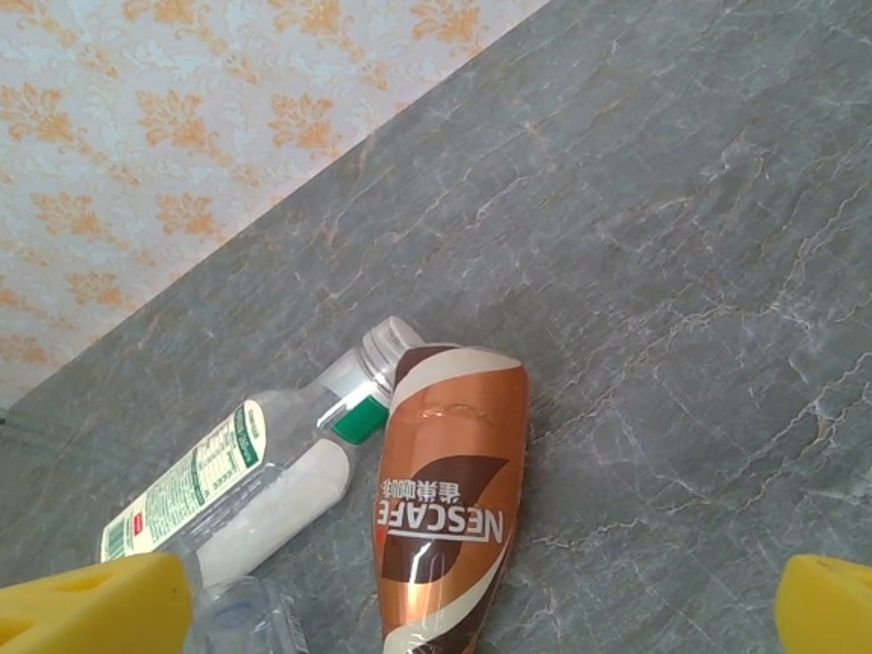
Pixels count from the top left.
how far the white-green label located at (217, 483) from gripper fingers
Round it. 23 cm
